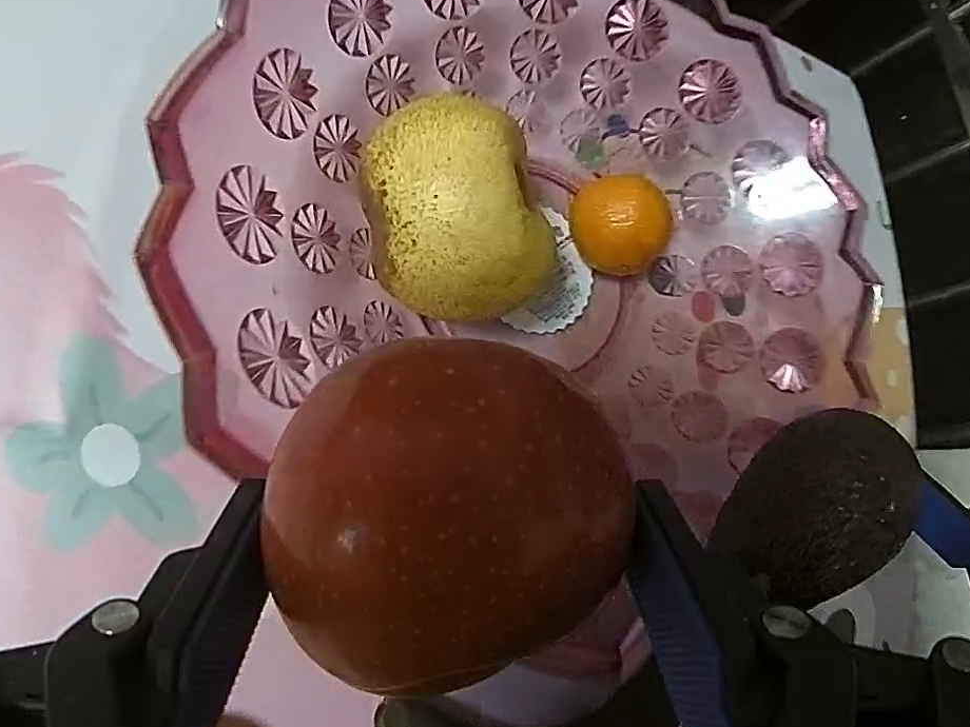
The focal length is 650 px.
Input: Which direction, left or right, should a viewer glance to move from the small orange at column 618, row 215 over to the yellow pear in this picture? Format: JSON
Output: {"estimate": "left"}
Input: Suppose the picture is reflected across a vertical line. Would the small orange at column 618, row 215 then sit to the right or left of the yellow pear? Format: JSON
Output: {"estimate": "left"}
